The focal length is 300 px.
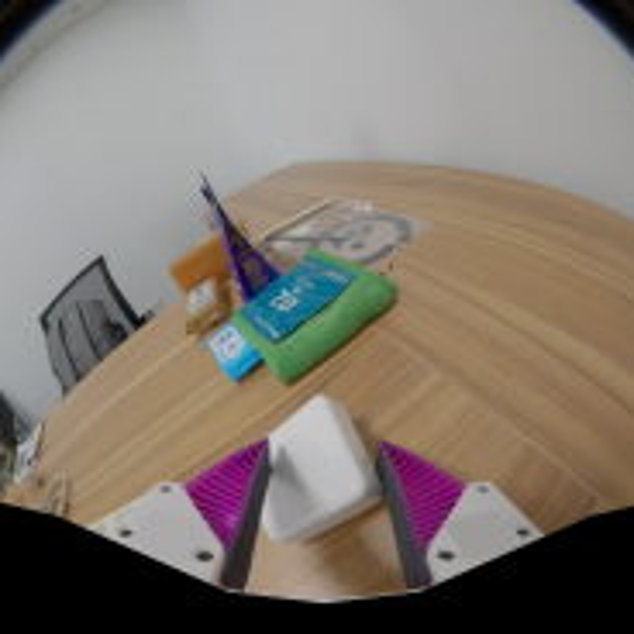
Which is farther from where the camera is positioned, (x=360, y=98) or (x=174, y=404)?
(x=360, y=98)

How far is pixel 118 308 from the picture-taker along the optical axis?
92.9 centimetres

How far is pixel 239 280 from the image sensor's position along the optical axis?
0.38 meters

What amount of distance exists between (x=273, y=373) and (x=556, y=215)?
1.488ft

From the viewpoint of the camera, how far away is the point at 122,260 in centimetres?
132.6

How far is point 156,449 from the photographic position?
0.909ft

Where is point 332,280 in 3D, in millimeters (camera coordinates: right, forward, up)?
(17, 333, 40)

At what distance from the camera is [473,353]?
23.0cm

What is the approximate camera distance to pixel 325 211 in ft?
1.87

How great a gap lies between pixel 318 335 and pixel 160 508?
0.22m

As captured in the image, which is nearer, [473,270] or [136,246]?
[473,270]

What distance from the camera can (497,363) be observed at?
0.21 m

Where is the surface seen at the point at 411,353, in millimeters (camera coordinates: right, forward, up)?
(84, 257, -32)

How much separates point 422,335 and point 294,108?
3.535ft

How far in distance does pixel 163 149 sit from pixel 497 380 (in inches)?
64.99

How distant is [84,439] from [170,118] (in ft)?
4.99

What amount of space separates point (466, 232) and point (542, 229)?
4.60 inches

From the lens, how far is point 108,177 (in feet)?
3.65

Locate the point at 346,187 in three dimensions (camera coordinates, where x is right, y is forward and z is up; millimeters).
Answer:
(69, 683, 314)

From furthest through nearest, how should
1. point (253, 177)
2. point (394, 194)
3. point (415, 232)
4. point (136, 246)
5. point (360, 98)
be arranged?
point (253, 177) > point (136, 246) > point (360, 98) > point (394, 194) > point (415, 232)

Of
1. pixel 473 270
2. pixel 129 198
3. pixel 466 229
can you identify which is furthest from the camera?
pixel 129 198

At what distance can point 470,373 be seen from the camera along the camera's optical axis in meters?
0.22

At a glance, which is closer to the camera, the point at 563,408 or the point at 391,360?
the point at 563,408
